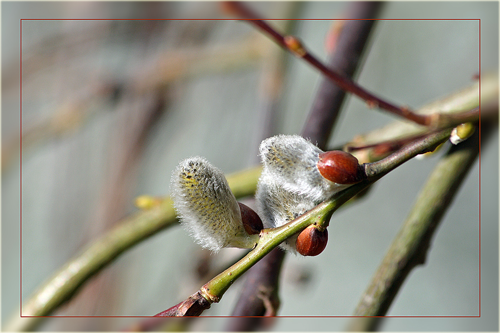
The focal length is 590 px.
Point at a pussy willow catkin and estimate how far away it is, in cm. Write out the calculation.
Location: (291, 181)
Endpoints: (282, 246), (298, 136)
Span in the image = √((298 − 282)² + (246 − 136)²) = 111 px
True span ≈ 2.0 cm
Depth = focal length × true span / span in the image = 590 × 2.0 / 111 = 10.6 cm
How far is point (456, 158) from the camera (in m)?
0.146
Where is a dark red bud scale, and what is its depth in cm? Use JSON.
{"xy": [340, 167], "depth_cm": 10.0}
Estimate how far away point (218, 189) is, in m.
0.109
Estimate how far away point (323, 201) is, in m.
0.106
